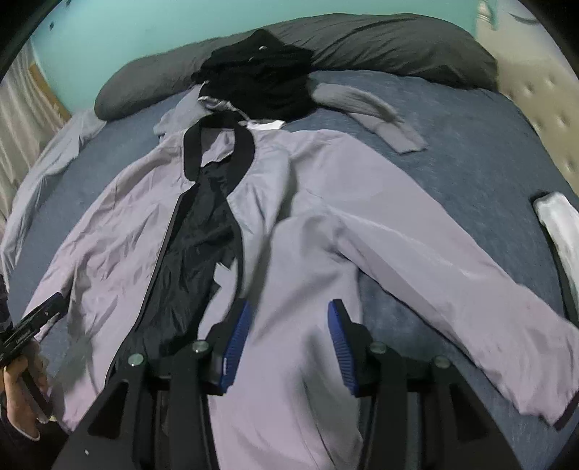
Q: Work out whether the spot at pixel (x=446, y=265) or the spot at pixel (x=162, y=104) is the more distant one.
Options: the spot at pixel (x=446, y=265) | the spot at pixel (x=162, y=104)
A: the spot at pixel (x=162, y=104)
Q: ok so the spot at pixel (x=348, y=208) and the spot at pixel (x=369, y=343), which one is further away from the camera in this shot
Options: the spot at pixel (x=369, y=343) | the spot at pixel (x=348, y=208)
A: the spot at pixel (x=348, y=208)
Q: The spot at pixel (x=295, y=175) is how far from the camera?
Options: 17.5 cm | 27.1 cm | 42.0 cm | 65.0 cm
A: 27.1 cm
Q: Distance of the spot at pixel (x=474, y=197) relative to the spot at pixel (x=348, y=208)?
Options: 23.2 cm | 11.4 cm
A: 23.2 cm
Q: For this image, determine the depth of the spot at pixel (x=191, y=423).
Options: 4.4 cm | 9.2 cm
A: 4.4 cm
